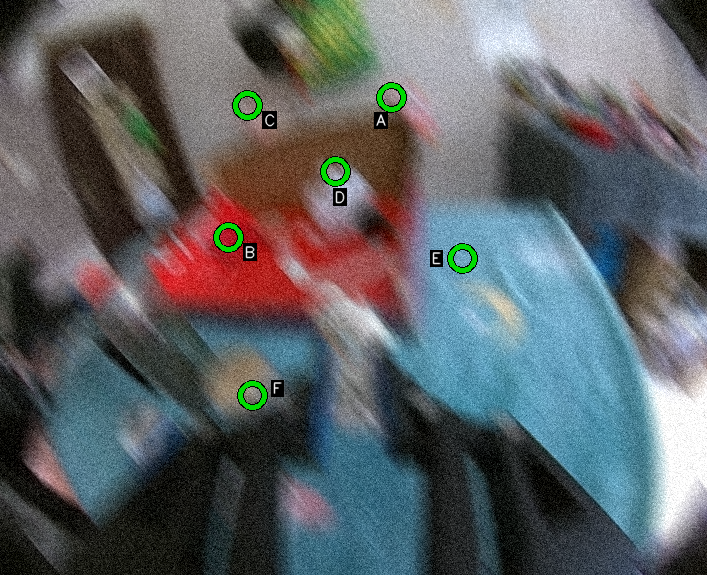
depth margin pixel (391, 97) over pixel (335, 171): 64.2 cm
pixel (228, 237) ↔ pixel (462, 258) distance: 33.3 cm
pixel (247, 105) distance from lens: 114.9 cm
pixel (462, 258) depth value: 27.8 cm
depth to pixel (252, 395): 11.1 cm
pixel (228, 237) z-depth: 38.9 cm
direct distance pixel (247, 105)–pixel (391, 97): 75.0 cm
